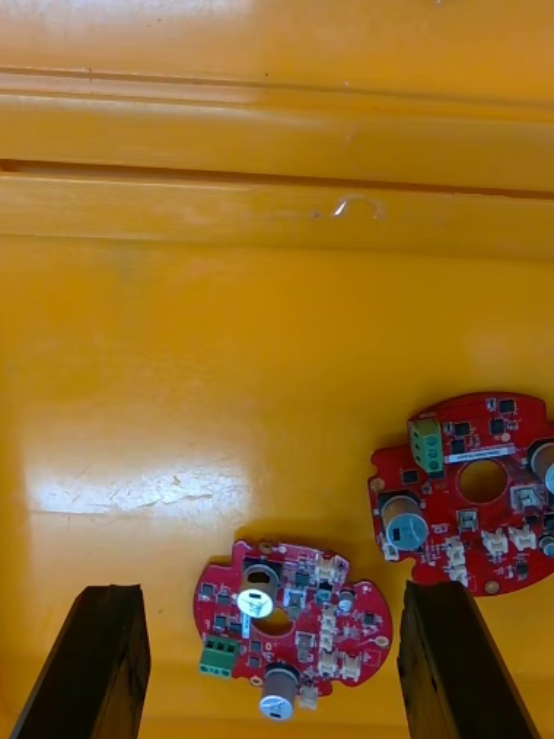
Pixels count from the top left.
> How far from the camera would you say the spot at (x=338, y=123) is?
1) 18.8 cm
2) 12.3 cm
2
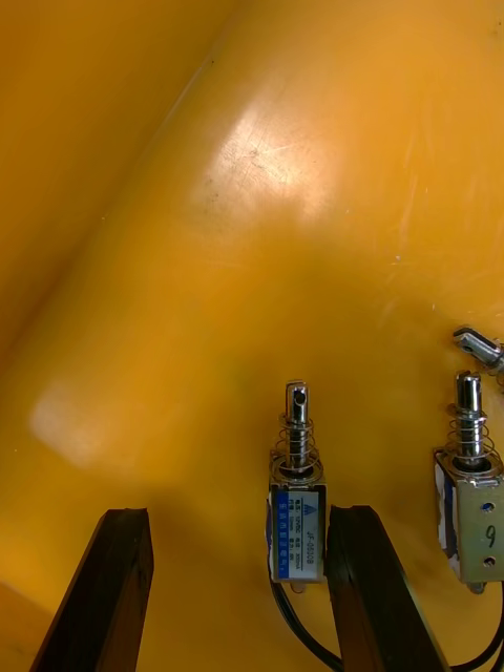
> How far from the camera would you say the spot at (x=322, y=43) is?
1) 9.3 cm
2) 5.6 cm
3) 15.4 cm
1
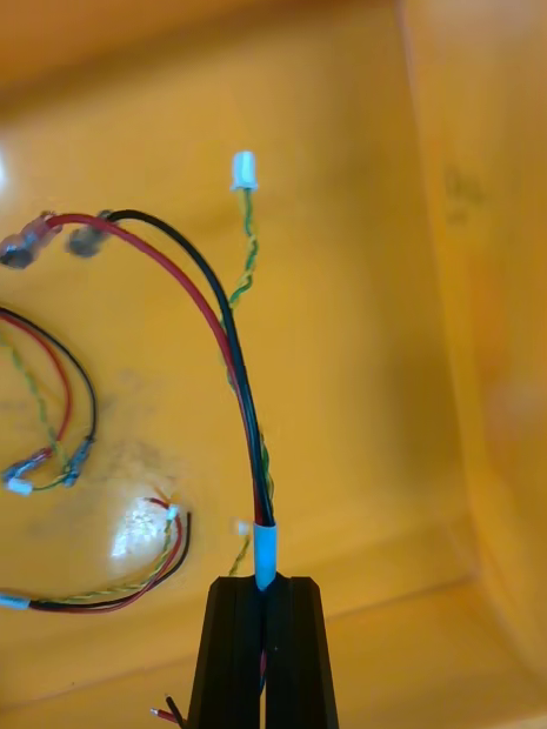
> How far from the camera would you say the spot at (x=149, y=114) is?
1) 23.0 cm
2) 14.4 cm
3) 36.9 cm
2
